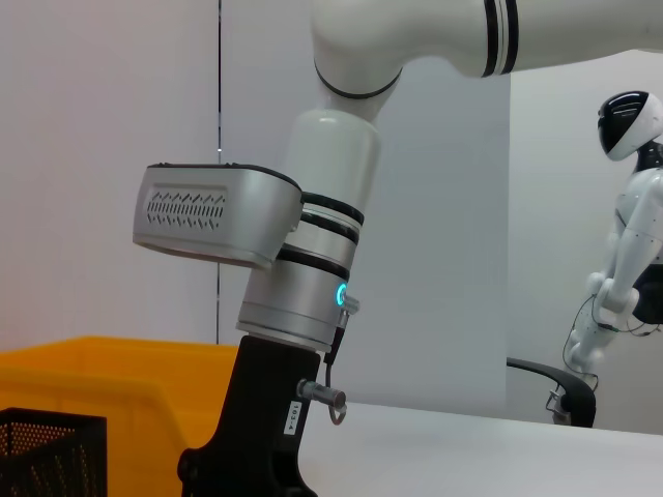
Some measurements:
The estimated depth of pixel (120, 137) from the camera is 0.716 metres.
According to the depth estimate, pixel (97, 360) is 0.577 metres from the camera.
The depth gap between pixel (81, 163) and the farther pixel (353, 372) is 0.194 metres.
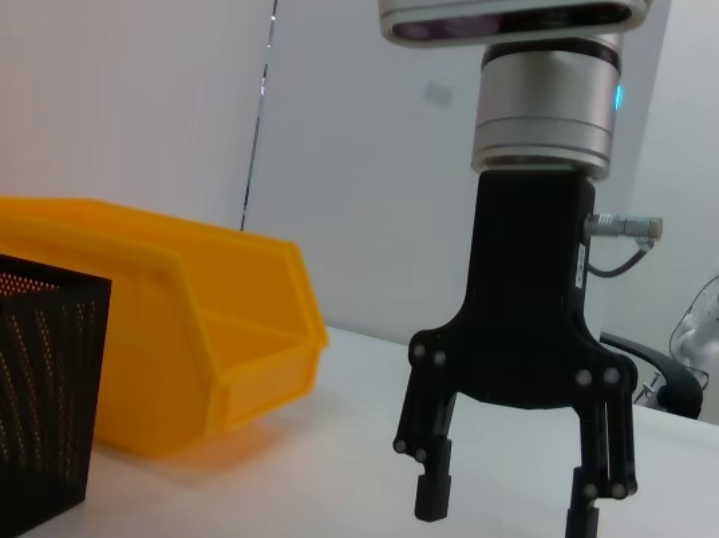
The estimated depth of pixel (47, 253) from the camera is 0.451 metres.
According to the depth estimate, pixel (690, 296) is 2.376 metres from the camera.
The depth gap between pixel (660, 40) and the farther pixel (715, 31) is 1.521 metres.
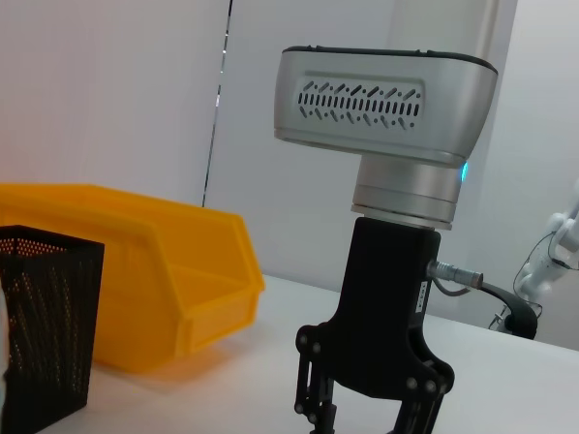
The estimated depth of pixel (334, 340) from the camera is 0.289 metres.
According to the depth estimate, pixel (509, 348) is 0.687 metres from the camera.
